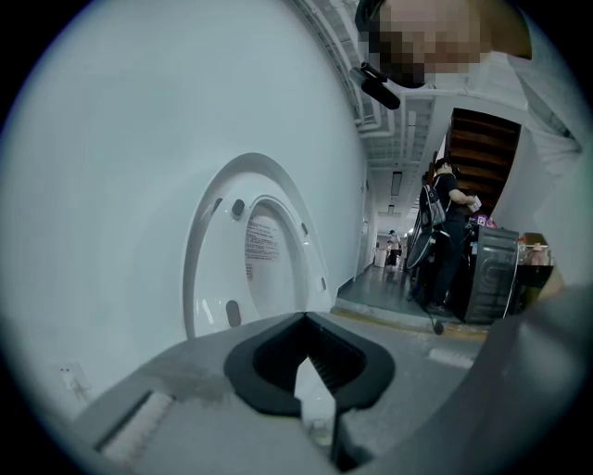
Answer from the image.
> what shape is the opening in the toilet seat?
it's a rounded oval.
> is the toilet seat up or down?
it's up
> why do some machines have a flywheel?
a flywheel stores spinning energy so the machine runs more smoothly.
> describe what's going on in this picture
a fisheye view shows a white toilet seat and lid standing up by a pale wall, with a grey and black device in the foreground. someone with a blurred face leans in at the top right. further back, people in dark tops stand in a long room with pipes along the ceiling.
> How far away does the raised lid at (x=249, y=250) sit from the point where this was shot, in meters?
The raised lid at (x=249, y=250) sits about 0.31 metres away.
